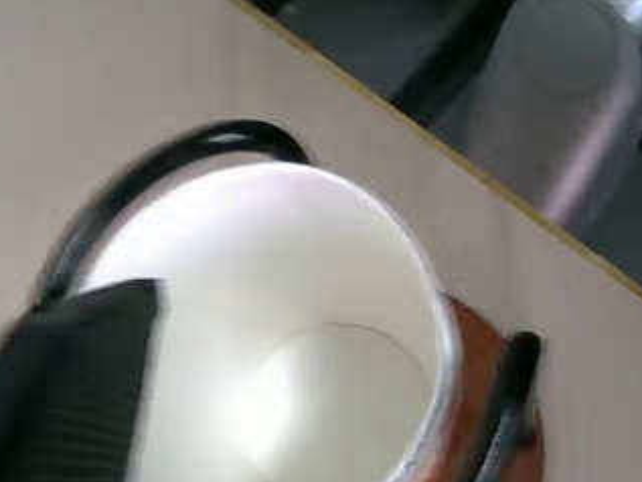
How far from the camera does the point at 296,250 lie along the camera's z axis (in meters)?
0.183

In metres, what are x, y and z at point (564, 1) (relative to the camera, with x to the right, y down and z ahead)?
(0.126, -0.124, 0.409)

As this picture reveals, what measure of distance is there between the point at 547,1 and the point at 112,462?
388 mm

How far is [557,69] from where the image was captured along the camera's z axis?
0.426 metres

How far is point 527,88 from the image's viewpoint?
44.0 centimetres

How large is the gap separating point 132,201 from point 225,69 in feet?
0.498

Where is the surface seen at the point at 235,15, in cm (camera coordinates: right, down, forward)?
(-3.3, -8.8, 31.2)

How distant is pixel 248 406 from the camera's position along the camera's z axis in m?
0.215

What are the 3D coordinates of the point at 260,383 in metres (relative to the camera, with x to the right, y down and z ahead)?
(-0.016, 0.039, 0.219)

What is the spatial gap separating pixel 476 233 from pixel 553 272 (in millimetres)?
28

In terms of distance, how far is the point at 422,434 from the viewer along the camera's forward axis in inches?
5.96

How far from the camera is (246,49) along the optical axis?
0.307m

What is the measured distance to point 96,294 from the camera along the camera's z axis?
95 millimetres

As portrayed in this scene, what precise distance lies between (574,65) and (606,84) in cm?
2.0

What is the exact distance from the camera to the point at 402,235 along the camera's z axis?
0.515 feet

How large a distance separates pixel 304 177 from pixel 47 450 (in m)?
0.098

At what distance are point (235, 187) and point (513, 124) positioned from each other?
1.065ft

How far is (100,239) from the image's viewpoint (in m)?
0.165
